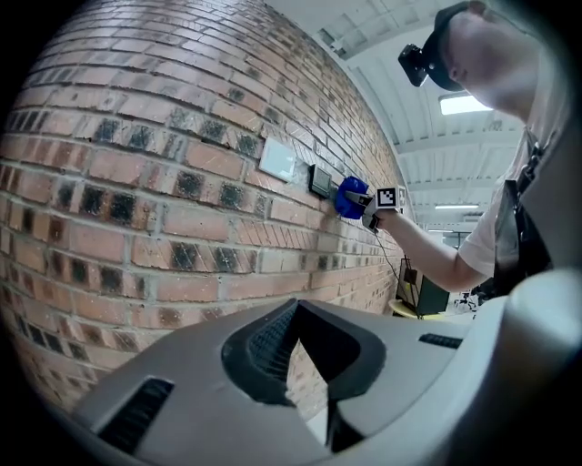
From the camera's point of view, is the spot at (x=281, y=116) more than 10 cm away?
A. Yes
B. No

A.

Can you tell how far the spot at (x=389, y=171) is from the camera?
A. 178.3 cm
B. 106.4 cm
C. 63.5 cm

B.

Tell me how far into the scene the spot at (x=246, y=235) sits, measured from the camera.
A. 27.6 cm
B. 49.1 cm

A.

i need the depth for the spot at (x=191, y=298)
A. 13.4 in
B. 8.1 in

B.

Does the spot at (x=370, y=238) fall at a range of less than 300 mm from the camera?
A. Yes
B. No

B.

